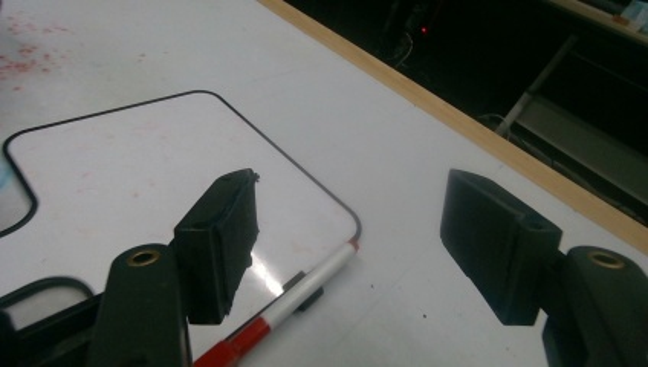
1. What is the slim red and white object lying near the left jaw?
It looks like a red and white marker pen.
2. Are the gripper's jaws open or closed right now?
The gripper's jaws are open, with a wide gap between them.
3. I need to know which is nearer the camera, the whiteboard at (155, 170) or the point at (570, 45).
the whiteboard at (155, 170)
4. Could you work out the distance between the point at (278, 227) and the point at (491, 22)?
1623 mm
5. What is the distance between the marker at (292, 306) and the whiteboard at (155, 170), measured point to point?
134 mm
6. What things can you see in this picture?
I can see two black gripper jaws, a red and white marker, a white board with a dark rim, and a white tabletop with a wooden edge.
